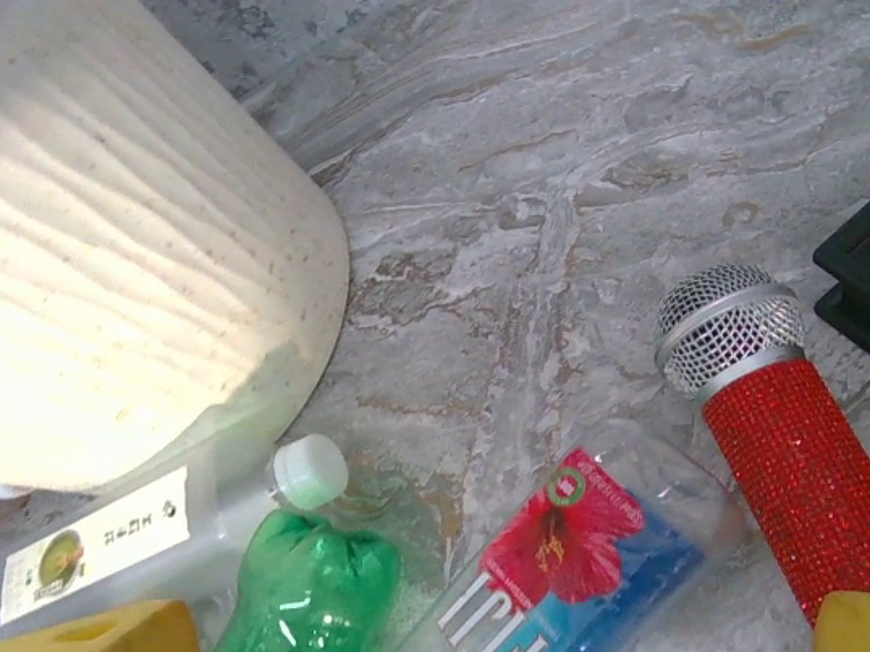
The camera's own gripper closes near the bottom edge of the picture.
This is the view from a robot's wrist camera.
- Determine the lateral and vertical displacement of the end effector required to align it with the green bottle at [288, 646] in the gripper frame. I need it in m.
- left: 0.077 meters, down: 0.109 meters
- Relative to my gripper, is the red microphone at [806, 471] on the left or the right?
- right
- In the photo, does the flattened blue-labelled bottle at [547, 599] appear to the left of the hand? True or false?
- false
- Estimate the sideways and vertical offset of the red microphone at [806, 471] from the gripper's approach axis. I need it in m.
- right: 0.089 meters, down: 0.028 meters
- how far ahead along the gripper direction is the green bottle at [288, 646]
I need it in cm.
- approx. 9.6 centimeters
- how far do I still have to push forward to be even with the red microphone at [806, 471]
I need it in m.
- approx. 0.086 meters
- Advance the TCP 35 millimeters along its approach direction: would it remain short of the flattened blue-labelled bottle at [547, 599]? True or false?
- true
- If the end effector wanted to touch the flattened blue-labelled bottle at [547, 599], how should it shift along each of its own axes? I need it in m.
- right: 0.014 meters, down: 0.068 meters, forward: 0.077 meters
